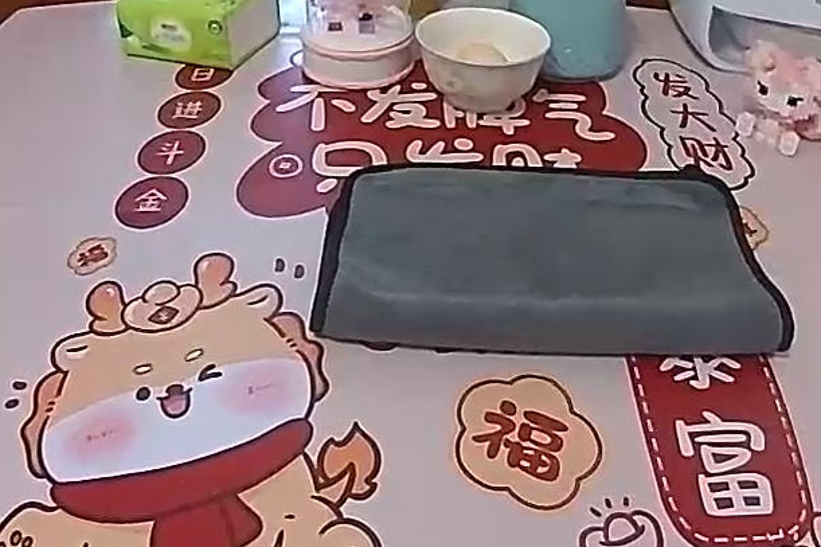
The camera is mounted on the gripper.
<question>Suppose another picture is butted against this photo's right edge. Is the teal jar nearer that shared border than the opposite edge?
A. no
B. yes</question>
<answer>B</answer>
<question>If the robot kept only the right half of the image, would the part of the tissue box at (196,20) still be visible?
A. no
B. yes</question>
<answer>A</answer>
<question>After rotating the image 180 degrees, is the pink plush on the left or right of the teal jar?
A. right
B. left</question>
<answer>B</answer>
